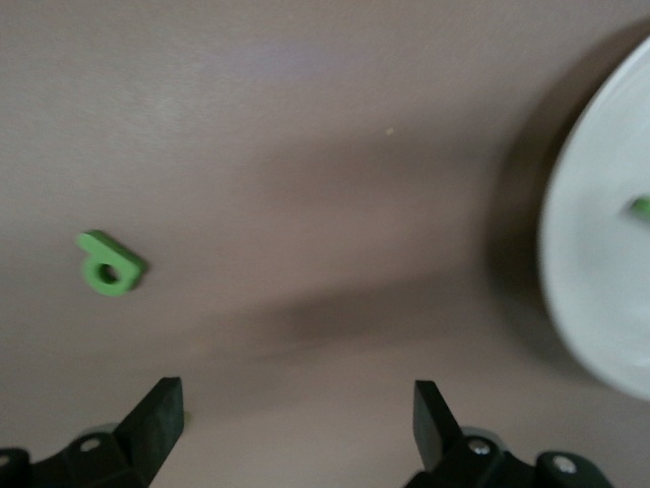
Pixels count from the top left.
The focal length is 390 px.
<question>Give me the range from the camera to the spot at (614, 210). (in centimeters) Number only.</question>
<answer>19.1</answer>
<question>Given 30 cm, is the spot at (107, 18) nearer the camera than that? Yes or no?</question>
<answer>Yes.</answer>
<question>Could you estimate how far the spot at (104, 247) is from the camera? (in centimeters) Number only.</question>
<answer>18.8</answer>
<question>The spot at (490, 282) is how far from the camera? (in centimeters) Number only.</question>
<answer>20.6</answer>
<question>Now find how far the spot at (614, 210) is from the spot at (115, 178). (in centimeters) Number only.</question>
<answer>24.4</answer>
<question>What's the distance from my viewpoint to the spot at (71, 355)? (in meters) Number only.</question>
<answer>0.215</answer>
